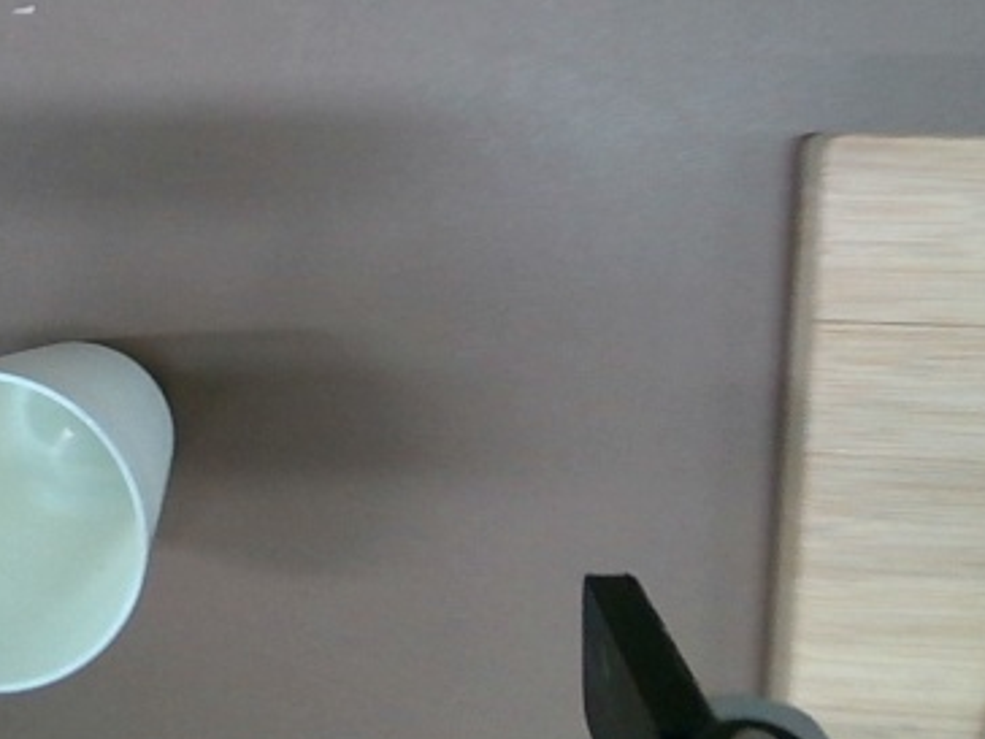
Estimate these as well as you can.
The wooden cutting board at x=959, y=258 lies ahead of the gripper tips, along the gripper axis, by 12.2cm.
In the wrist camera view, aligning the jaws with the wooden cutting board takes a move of 18.0cm right and 3.4cm up.
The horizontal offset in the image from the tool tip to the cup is 8.8cm left.
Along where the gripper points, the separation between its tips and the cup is 14.5cm.
